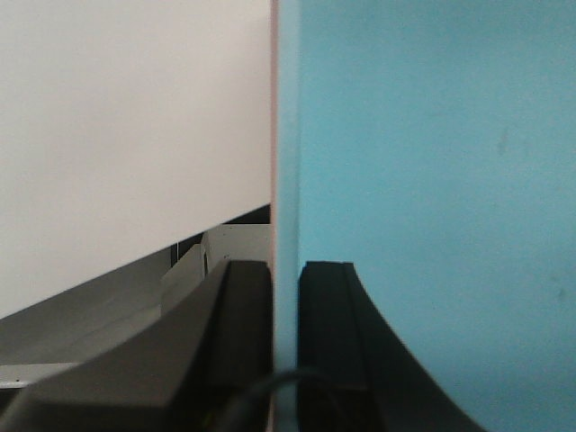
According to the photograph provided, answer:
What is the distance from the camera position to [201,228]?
0.33 meters

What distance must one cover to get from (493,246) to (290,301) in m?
0.14

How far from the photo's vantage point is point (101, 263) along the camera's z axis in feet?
1.03

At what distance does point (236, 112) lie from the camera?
317 mm

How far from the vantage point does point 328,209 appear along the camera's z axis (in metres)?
0.19

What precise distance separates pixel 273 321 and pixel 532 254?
0.15m

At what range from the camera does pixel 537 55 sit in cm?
18.3

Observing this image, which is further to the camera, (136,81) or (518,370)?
(136,81)

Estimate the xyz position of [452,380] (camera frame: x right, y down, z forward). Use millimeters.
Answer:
(76, 80, 194)

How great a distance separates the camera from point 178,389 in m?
0.06

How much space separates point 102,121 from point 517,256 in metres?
0.26

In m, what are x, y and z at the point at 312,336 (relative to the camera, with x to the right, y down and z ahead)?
(0.007, 0.026, 0.083)

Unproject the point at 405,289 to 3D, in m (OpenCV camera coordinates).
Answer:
(0.057, 0.041, 0.197)

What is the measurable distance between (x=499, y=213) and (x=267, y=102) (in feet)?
0.60

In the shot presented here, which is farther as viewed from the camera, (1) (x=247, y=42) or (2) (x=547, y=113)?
(1) (x=247, y=42)

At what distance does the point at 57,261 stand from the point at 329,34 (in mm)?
238

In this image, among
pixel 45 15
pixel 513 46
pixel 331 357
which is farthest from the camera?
pixel 45 15

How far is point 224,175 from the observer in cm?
32.2

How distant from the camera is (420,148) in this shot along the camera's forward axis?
19.1 centimetres

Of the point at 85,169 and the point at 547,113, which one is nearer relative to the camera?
the point at 547,113

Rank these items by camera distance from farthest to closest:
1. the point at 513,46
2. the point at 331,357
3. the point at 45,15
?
the point at 45,15 → the point at 513,46 → the point at 331,357

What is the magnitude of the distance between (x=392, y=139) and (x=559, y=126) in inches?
2.70

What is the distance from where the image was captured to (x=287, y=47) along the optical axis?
104mm
